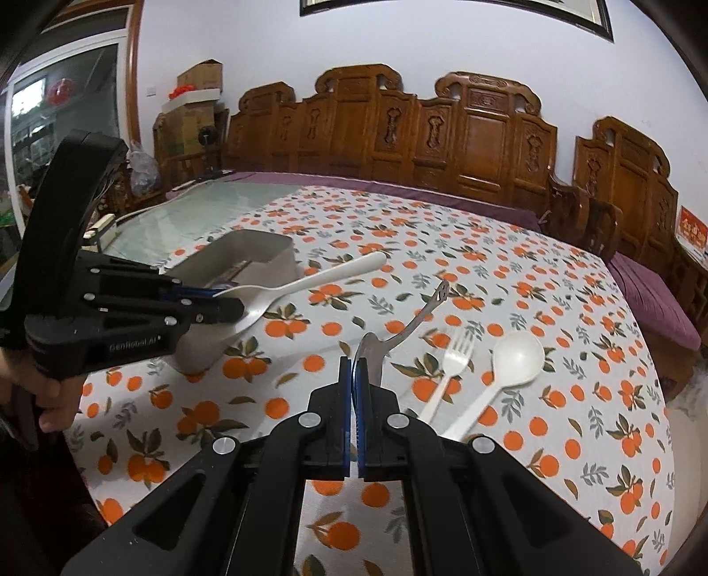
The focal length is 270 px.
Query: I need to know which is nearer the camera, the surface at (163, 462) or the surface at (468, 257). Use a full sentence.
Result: For the surface at (163, 462) versus the surface at (468, 257), closer to the camera is the surface at (163, 462).
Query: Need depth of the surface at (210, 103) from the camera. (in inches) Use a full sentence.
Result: From where the picture was taken, the surface at (210, 103) is about 58.0 inches away.
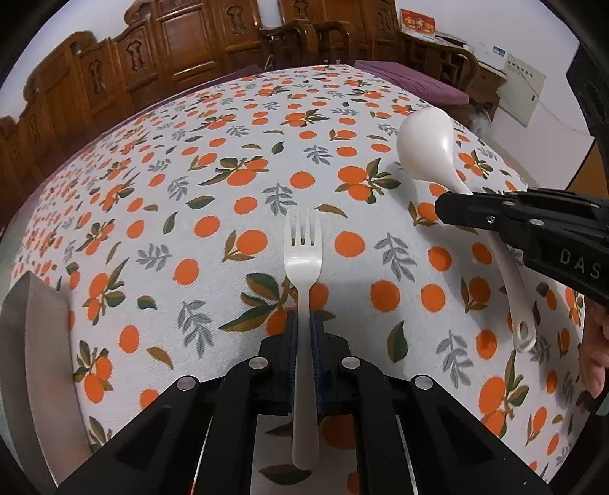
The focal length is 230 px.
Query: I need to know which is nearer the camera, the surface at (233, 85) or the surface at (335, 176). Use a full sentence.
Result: For the surface at (233, 85) versus the surface at (335, 176), closer to the camera is the surface at (335, 176).
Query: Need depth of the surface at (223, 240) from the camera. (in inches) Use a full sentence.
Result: From where the picture was taken, the surface at (223, 240) is about 6.4 inches away.
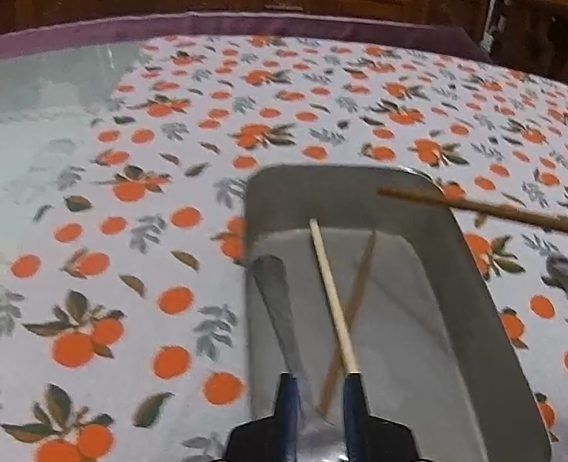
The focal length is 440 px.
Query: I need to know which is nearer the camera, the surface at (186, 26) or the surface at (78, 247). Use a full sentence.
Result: For the surface at (186, 26) versus the surface at (78, 247), closer to the camera is the surface at (78, 247).
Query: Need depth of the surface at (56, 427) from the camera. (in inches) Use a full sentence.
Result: From where the picture was taken, the surface at (56, 427) is about 7.5 inches away.
